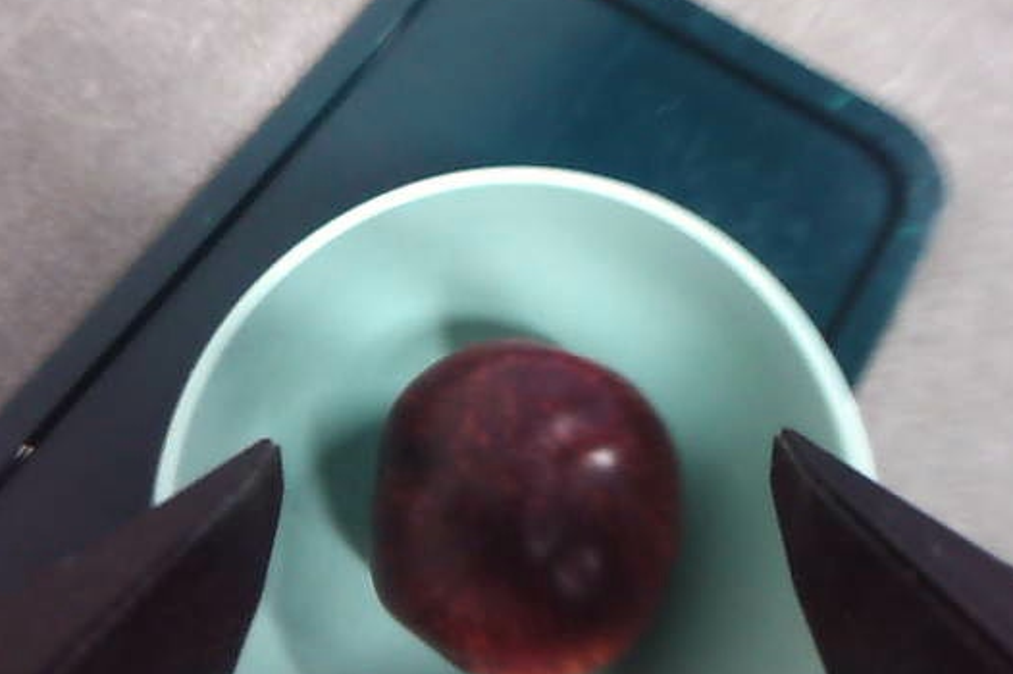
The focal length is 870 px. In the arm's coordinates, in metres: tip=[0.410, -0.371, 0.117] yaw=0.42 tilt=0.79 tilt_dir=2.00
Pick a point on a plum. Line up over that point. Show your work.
Plum: at (530, 511)
Going straight down, the gripper lands at: (538, 491)
Gap right in the picture ≈ -0.002 m
Gap up in the picture ≈ -0.004 m
Picture right, in the arm's axes = (cos(yaw), sin(yaw)) = (cos(0.42), sin(0.42)) = (0.913, 0.408)
Picture up, in the arm's axes = (-sin(yaw), cos(yaw)) = (-0.408, 0.913)
Move = gap right · picture right + gap up · picture up = -0.002 · (0.913, 0.408) + (-0.004) · (-0.408, 0.913) = (0.000, -0.004) m
Target = tip + move = (0.410, -0.371) + (0.000, -0.004) = (0.410, -0.375) m
Distance to move = √(0.000² + (-0.004)²) = 0.004 m
Lined up already (within 0.02 m)? 0.004 < 0.02, so yes
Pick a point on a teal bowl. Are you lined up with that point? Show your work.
Teal bowl: at (709, 328)
Going straight down, the gripper lands at: (538, 491)
Gap right in the picture ≈ 0.036 m
Gap up in the picture ≈ 0.039 m
Picture right, in the arm's axes = (cos(yaw), sin(yaw)) = (cos(0.42), sin(0.42)) = (0.913, 0.408)
Picture up, in the arm's axes = (-sin(yaw), cos(yaw)) = (-0.408, 0.913)
Move = gap right · picture right + gap up · picture up = 0.036 · (0.913, 0.408) + 0.039 · (-0.408, 0.913) = (0.017, 0.050) m
Target = tip + move = (0.410, -0.371) + (0.017, 0.050) = (0.427, -0.321) m
Distance to move = √(0.017² + 0.050²) = 0.053 m
Lined up (within 0.02 m)? 0.053 ≥ 0.02, so no
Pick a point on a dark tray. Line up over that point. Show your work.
Dark tray: at (574, 56)
Going straight down, the gripper lands at: (538, 491)
Gap right in the picture ≈ 0.010 m
Gap up in the picture ≈ 0.130 m
Picture right, in the arm's axes = (cos(yaw), sin(yaw)) = (cos(0.42), sin(0.42)) = (0.913, 0.408)
Picture up, in the arm's axes = (-sin(yaw), cos(yaw)) = (-0.408, 0.913)
Move = gap right · picture right + gap up · picture up = 0.010 · (0.913, 0.408) + 0.130 · (-0.408, 0.913) = (-0.044, 0.123) m
Target = tip + move = (0.410, -0.371) + (-0.044, 0.123) = (0.366, -0.248) m
Distance to move = √((-0.044)² + 0.123²) = 0.131 m
Lined up already (within 0.02 m)? 0.131 ≥ 0.02, so no
